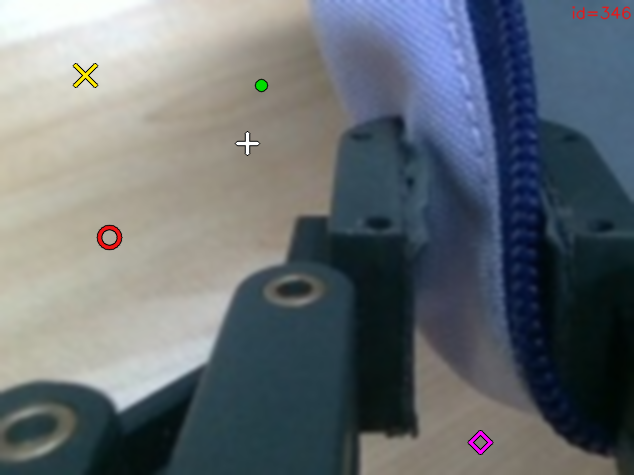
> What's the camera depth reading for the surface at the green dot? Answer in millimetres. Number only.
241
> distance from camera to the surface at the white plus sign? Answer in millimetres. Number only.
229
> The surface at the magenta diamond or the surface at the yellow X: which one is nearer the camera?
surface at the magenta diamond
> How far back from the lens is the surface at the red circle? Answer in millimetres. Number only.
209
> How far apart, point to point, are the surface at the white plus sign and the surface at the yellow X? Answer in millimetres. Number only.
56
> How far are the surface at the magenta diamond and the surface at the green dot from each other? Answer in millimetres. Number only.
130
